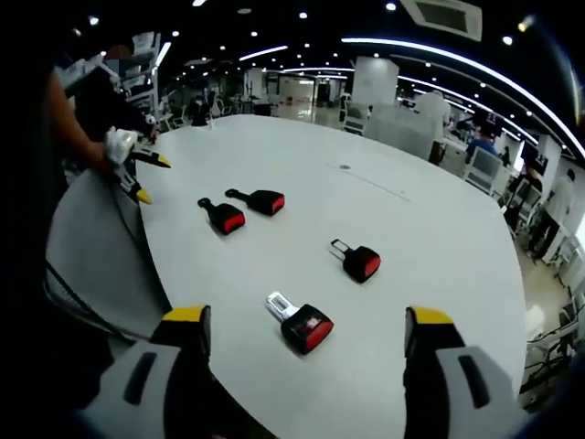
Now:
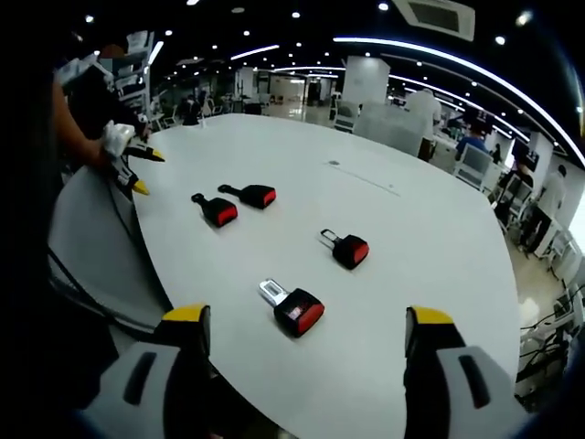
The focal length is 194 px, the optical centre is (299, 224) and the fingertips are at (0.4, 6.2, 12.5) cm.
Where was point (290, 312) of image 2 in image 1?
[298, 329]
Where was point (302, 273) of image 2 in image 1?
[311, 286]
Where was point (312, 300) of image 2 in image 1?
[321, 317]
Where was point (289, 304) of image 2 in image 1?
[297, 320]
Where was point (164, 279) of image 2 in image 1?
[168, 289]
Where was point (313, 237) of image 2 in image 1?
[324, 247]
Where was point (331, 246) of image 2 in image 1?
[341, 257]
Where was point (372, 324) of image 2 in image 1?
[382, 340]
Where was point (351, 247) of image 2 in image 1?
[362, 259]
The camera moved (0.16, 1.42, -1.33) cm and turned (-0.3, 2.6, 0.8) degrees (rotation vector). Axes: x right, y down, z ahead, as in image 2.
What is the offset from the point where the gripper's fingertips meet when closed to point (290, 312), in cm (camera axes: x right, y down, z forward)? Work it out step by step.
Match in image 1: (298, 329)
Lens distortion: too large to triangulate
Estimated depth ~ 20.8 cm
Right of the camera ~ -1.0 cm
Down from the camera ~ 10.2 cm
From the fingertips = (right, down, depth) - fingertips = (-1.0, 10.2, 20.8) - (0.4, 6.2, 12.5) = (-1.4, 4.0, 8.3) cm
Between the fingers? no
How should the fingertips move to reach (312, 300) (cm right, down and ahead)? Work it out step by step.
Match in image 1: (321, 317)
Lens distortion: too large to triangulate
Estimated depth ~ 22.2 cm
Right of the camera ~ 1.6 cm
Down from the camera ~ 9.2 cm
From the fingertips = (right, down, depth) - fingertips = (1.6, 9.2, 22.2) - (0.4, 6.2, 12.5) = (1.2, 3.0, 9.7) cm
Between the fingers? no
